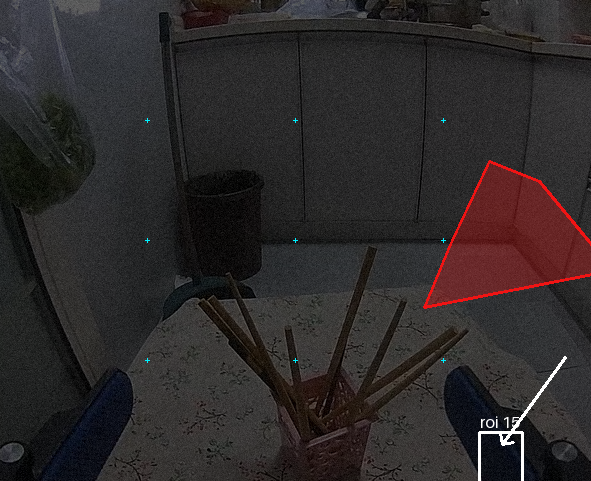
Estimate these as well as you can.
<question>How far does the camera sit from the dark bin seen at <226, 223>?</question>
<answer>Depth: 42.6 in.</answer>
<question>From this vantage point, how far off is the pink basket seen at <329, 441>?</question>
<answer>Looks like 11.6 in.</answer>
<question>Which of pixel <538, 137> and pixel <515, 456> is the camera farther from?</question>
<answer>Pixel <538, 137> lies farther out.</answer>
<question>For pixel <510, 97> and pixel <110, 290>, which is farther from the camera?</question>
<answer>That's pixel <510, 97>.</answer>
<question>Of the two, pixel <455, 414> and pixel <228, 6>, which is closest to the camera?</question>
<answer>The nearer one is pixel <455, 414>.</answer>
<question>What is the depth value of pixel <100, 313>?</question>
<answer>27.8 in.</answer>
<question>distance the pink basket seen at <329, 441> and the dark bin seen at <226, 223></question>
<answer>~33.4 in</answer>
